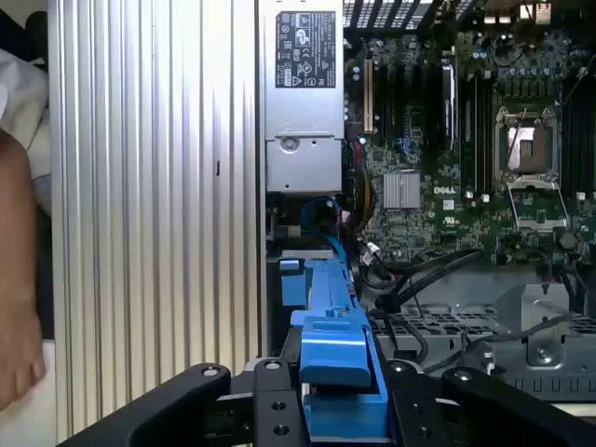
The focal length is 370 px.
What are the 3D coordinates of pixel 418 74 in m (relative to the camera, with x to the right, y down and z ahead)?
(0.144, -0.184, 0.440)

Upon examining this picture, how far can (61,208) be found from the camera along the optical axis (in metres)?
0.469

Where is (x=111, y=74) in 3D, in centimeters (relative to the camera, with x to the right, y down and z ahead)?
(-24.0, -19.7, 46.7)

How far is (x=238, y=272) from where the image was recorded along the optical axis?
0.474 metres

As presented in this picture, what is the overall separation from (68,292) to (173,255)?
0.147 meters

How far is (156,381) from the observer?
47.7 cm

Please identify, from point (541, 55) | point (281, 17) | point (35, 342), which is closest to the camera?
point (281, 17)

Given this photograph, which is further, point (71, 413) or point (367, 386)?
point (71, 413)

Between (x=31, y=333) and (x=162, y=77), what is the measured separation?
0.435 meters

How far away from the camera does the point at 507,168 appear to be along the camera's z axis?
1.453 ft

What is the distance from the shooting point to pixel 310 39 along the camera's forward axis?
30.1 centimetres

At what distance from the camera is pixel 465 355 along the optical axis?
0.359 meters

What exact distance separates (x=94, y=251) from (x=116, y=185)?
0.297 ft

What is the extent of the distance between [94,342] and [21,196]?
10.00 inches

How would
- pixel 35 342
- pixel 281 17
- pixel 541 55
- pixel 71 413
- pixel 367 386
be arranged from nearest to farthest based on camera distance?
pixel 367 386 → pixel 281 17 → pixel 541 55 → pixel 71 413 → pixel 35 342

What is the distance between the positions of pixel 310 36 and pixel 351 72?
0.486 ft

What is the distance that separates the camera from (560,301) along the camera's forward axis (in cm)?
37.0

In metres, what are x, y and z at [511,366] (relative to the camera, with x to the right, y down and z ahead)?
(0.219, 0.143, 0.374)

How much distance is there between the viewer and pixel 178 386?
97mm

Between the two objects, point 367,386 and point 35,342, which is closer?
point 367,386

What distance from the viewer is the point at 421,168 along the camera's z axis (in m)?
0.446

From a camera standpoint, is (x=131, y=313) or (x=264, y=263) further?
(x=131, y=313)

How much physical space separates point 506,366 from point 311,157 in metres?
0.293
